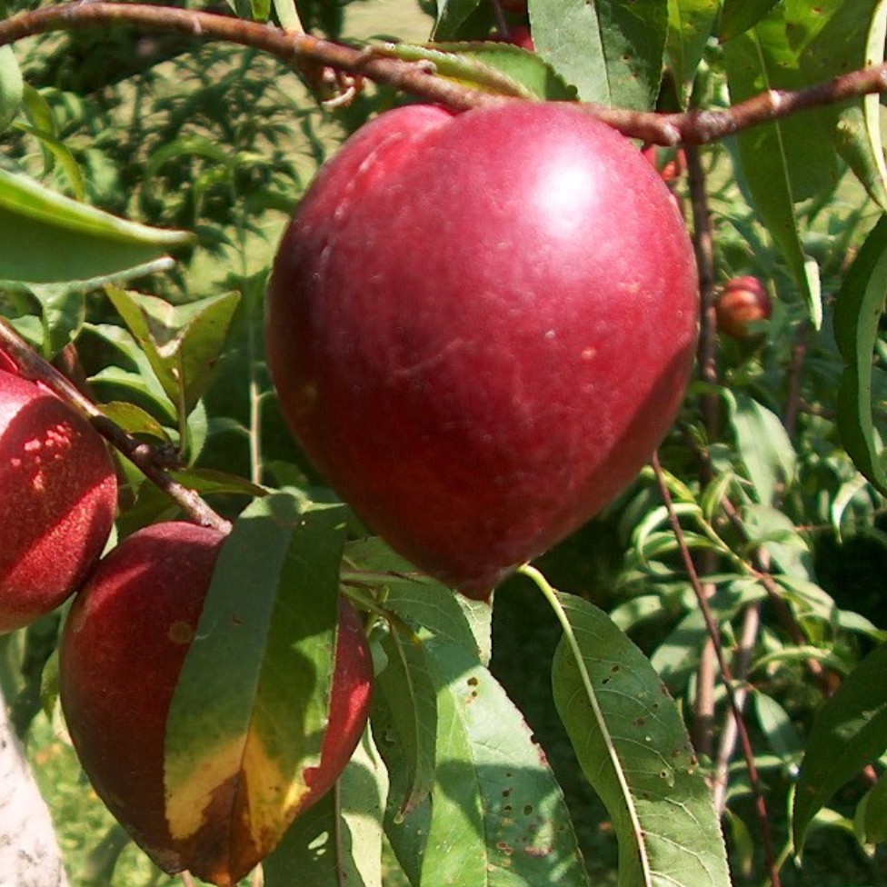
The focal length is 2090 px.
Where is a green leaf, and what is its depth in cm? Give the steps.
Position in the image: (259, 672)
Edge pixels: (231, 863), (294, 496)
Apparent span = sqrt((294 - 231)**2 + (863 - 496)**2) = 372 px
True span ~ 7.4 cm
Depth = focal length * true span / apparent span = 2090 * 7.4 / 372 = 41.6 cm
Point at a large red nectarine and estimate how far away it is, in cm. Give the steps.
Position in the image: (483, 329)
Edge pixels: (437, 573), (522, 103)
Apparent span = sqrt((522 - 437)**2 + (573 - 103)**2) = 478 px
True span ~ 8.3 cm
Depth = focal length * true span / apparent span = 2090 * 8.3 / 478 = 36.3 cm
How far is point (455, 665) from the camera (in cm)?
52.4
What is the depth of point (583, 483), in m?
0.370
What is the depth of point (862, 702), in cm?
52.0
